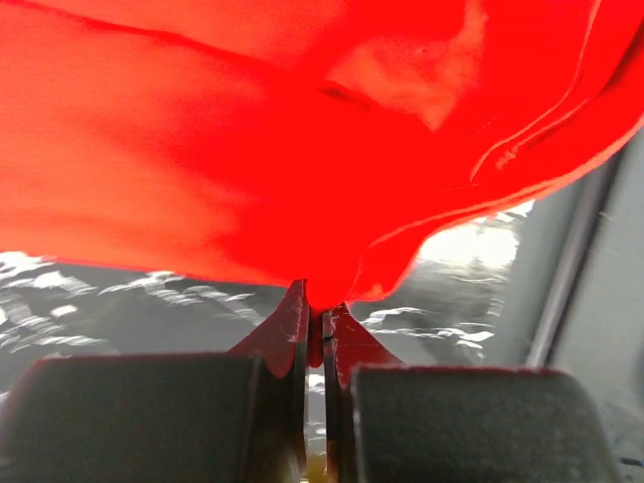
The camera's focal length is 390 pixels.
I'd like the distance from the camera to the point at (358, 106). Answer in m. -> 0.182 metres.
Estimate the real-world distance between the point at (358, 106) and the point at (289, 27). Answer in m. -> About 0.045 metres apart.
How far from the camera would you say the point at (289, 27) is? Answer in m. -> It's about 0.171 metres away.
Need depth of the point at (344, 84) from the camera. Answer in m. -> I'd say 0.178 metres.
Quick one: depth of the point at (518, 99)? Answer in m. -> I'd say 0.170 metres.
